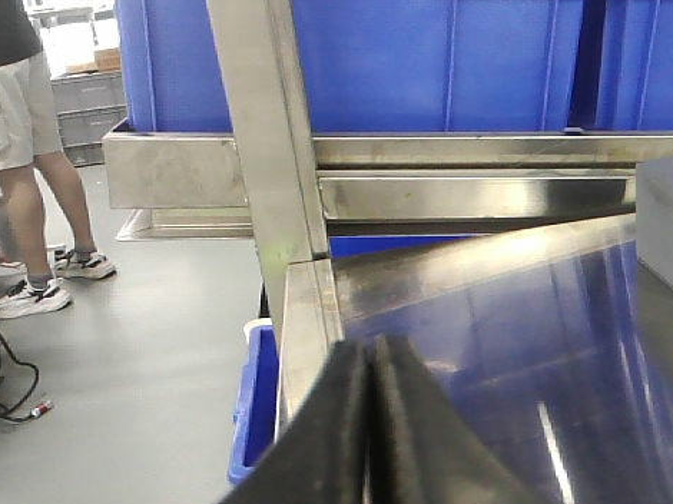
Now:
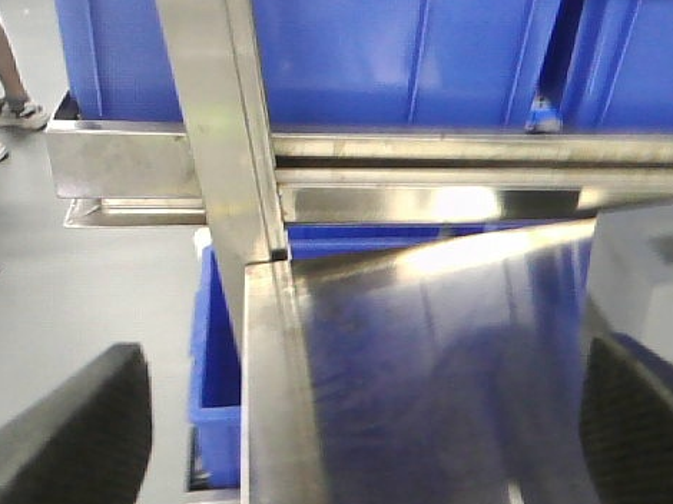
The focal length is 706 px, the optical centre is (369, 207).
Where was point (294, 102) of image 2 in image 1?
[333, 116]
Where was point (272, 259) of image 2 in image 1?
[314, 259]
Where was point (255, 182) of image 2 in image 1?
[296, 171]
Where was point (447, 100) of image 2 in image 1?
[481, 112]
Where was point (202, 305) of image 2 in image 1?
[249, 376]
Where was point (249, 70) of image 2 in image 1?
[289, 56]
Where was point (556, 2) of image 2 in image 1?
[578, 8]
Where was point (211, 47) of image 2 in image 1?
[254, 34]
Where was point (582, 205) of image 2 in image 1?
[627, 199]
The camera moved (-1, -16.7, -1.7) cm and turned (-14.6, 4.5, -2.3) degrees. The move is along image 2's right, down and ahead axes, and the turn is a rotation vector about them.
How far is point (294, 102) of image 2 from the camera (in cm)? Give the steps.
In image 1: (333, 116)
Lens distortion: small
Without the rotation = (333, 116) rotated by (14.6, -4.5, 2.3) degrees = (280, -82)
Shift in y = -82 − 102 = -184 px
Pixels from centre = -82 − 207 = -289 px
Depth = (focal length × move down − pixels from centre × move ahead) ÷ shift = (706 × (-16.7) − (-289) × (-1.7)) ÷ (-184) = (-11790.2 − 491.3) ÷ (-184) = -12281.5 ÷ (-184) = 66.7 cm
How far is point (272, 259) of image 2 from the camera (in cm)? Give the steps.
In image 1: (314, 259)
Lens distortion: small
Without the rotation = (314, 259) rotated by (14.6, -4.5, 2.3) degrees = (258, 74)
Shift in y = 74 − 259 = -185 px
Pixels from centre = 74 − 207 = -133 px
Depth = (focal length × move down − pixels from centre × move ahead) ÷ shift = (706 × (-16.7) − (-133) × (-1.7)) ÷ (-185) = (-11790.2 − 226.1) ÷ (-185) = -12016.3 ÷ (-185) = 65.0 cm
